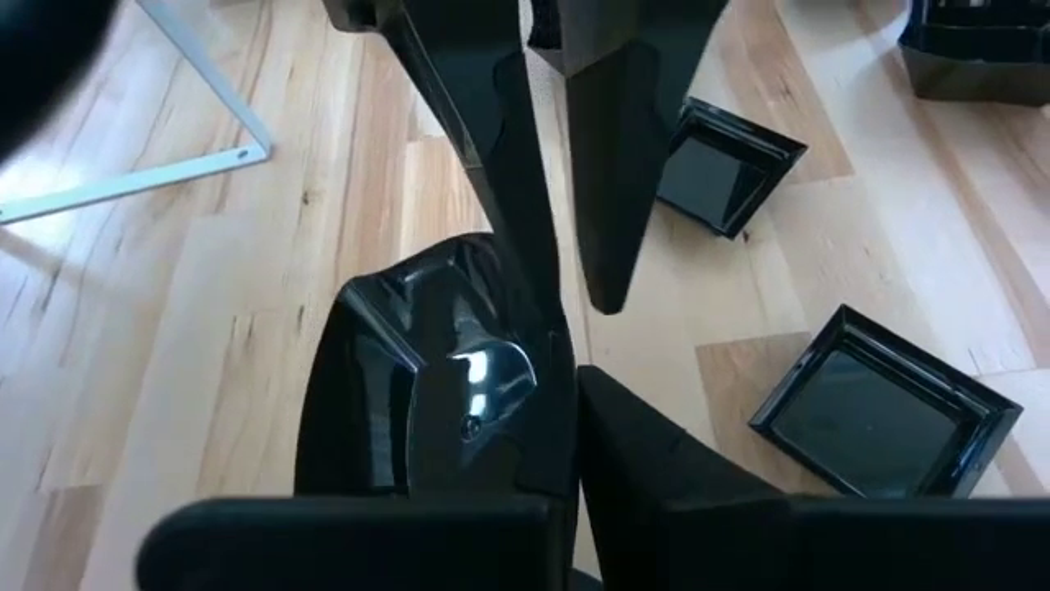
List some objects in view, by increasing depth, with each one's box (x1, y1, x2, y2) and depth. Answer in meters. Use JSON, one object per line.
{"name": "black square bowl", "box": [750, 305, 1022, 497], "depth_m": 0.191}
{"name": "black square plate", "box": [899, 0, 1050, 107], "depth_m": 0.252}
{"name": "black square plate", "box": [658, 98, 807, 238], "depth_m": 0.252}
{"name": "white metal bracket", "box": [0, 0, 272, 225], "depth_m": 0.323}

